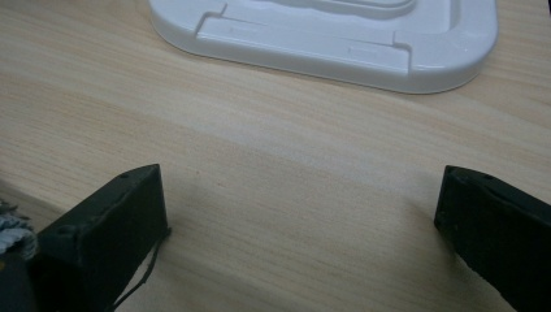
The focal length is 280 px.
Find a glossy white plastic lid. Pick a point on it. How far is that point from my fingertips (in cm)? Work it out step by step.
Where the fingertips would meet: at (297, 172), depth ~ 11.2 cm
Glossy white plastic lid: at (402, 46), depth ~ 12.1 cm
Ahead = object depth - fingertip depth = 12.1 - 11.2 = 0.9 cm
Right of the fingertips ~ 4.6 cm
Down from the fingertips ~ -5.4 cm
Total distance = sqrt(ahead**2 + right**2 + down**2) = sqrt(0.9**2 + 4.6**2 + (-5.4)**2) = 7.2 cm
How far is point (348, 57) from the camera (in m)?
0.119
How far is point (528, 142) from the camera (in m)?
0.112
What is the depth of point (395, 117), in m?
0.118
